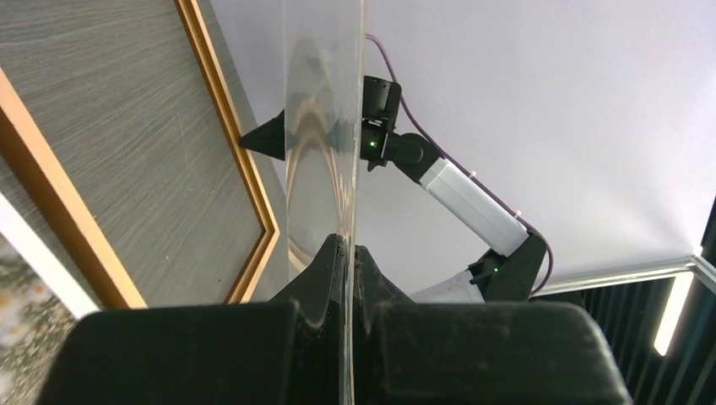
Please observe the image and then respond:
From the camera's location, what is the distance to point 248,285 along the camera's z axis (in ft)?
1.68

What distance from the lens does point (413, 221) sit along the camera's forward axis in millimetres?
860

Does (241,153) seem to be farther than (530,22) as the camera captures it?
No

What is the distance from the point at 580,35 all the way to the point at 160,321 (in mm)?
816

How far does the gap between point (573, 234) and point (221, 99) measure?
84.3 cm

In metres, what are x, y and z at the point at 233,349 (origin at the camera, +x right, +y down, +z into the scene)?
(-0.011, 0.013, 0.032)

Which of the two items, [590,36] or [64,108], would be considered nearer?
[64,108]

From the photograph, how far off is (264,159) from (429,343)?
68.1cm

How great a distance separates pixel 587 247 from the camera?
0.91 m

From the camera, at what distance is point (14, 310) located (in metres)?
0.22

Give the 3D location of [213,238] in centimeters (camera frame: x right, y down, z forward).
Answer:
(-18.5, 4.5, 46.4)

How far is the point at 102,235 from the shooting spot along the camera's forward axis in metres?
0.28

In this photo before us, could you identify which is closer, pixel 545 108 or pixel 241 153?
pixel 241 153

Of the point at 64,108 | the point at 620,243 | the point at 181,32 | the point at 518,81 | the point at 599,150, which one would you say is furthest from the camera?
the point at 620,243

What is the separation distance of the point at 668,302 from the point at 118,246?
3517 mm

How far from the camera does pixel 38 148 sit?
0.25m

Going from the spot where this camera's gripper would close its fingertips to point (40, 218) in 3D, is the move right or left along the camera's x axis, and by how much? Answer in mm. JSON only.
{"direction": "left", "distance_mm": 214}

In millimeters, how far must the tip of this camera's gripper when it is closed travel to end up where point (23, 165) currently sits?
241

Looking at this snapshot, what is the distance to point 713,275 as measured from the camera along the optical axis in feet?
2.84

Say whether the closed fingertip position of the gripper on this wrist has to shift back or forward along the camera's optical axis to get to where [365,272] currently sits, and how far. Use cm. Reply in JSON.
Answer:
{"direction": "back", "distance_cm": 4.7}

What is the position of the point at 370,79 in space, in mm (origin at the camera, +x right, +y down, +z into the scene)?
(17, -178, 525)

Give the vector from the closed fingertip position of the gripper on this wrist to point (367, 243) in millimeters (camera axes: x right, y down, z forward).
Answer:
(26, 81, 748)

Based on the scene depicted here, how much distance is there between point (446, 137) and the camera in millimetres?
759

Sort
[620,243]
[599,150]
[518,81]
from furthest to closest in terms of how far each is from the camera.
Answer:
[620,243] → [599,150] → [518,81]

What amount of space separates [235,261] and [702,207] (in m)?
1.04

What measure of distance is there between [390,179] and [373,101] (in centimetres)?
29.4

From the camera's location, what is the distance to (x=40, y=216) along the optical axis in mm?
247
